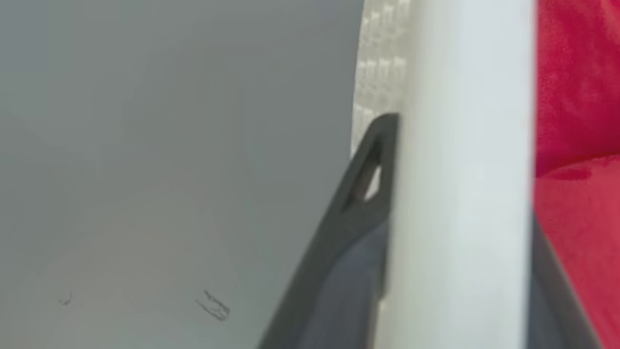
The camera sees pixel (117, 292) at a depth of 0.30 m.
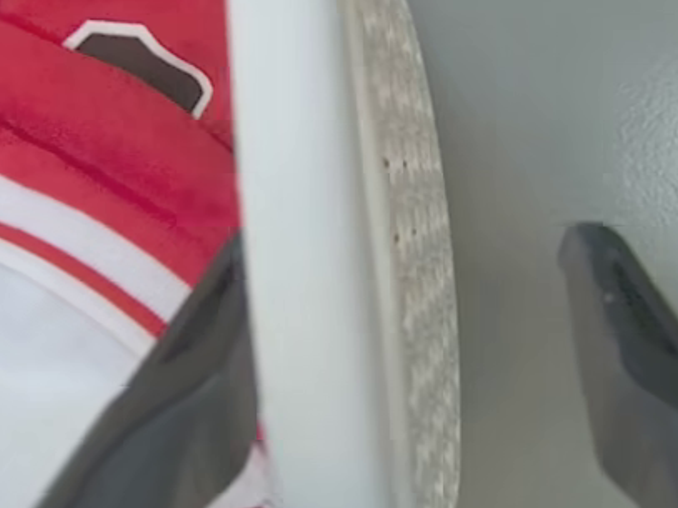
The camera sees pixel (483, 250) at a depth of 0.20 m.
